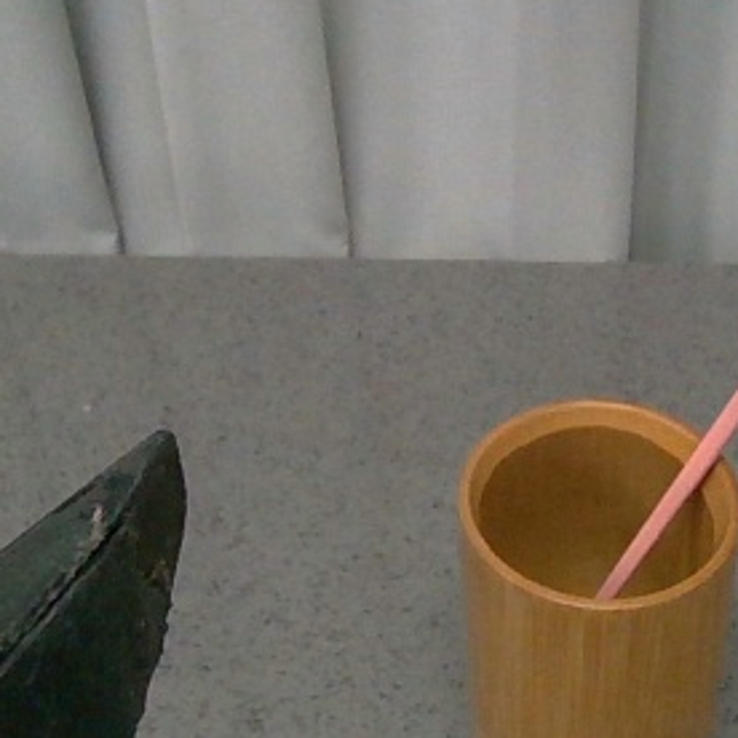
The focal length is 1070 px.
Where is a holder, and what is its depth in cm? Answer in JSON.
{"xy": [597, 640], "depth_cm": 28.5}
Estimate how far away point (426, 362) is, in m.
0.56
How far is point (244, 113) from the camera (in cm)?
60.0
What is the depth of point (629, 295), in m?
0.62
